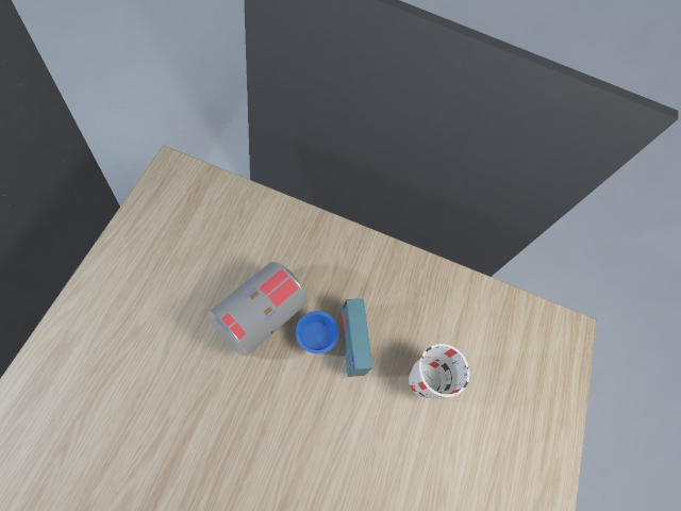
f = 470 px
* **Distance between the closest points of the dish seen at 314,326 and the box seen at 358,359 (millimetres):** 9 mm
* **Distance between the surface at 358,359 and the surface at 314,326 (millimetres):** 88 mm
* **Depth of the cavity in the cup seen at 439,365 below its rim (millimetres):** 71 mm
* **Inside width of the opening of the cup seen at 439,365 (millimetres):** 59 mm
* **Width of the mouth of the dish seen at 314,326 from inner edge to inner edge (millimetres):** 49 mm
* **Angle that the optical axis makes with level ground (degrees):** 64°
